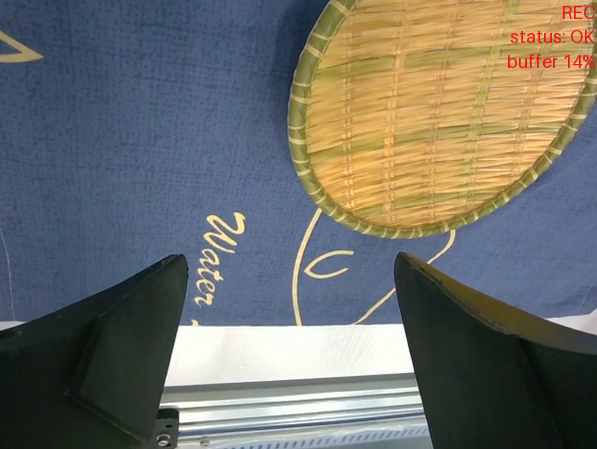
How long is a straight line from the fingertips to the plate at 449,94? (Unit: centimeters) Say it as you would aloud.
Fourteen centimetres.
